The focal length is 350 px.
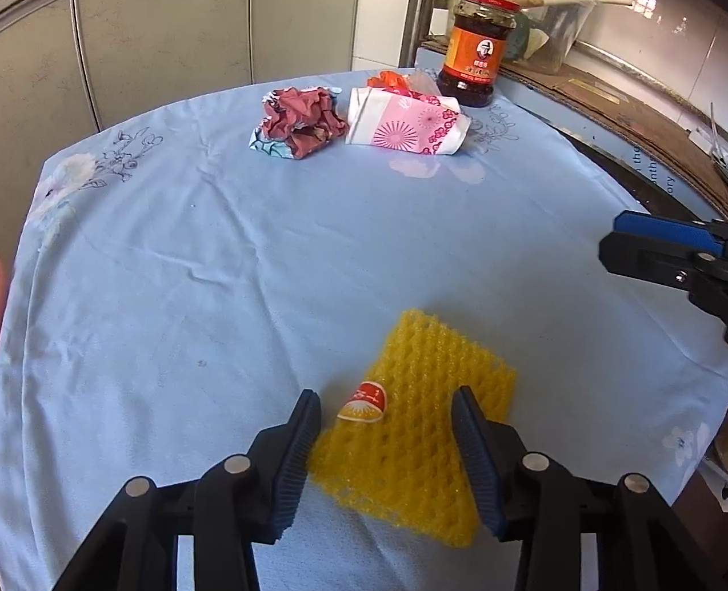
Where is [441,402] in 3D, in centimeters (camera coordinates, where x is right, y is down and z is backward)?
(2.6, 3.7, -11.6)

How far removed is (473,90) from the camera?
0.321 m

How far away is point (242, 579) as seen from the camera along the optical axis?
44 mm

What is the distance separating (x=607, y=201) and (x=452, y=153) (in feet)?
0.473

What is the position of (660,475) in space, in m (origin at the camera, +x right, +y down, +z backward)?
(0.139, 0.085, -0.105)

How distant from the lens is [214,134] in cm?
25.5

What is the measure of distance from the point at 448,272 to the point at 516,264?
0.146ft

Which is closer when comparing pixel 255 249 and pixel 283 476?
pixel 283 476

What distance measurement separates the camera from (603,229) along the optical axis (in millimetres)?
220

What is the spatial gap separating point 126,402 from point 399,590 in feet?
0.423

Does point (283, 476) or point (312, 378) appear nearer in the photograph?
point (283, 476)

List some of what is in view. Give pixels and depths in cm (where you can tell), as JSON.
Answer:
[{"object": "yellow foam net", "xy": [420, 429]}, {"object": "small sticker", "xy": [363, 403], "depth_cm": 11.0}]

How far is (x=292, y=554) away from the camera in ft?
0.305

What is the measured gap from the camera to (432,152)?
10.12 inches

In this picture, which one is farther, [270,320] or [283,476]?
[270,320]

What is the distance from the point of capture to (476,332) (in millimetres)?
157

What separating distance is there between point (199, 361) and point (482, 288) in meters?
0.140

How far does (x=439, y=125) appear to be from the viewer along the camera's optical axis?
0.237m
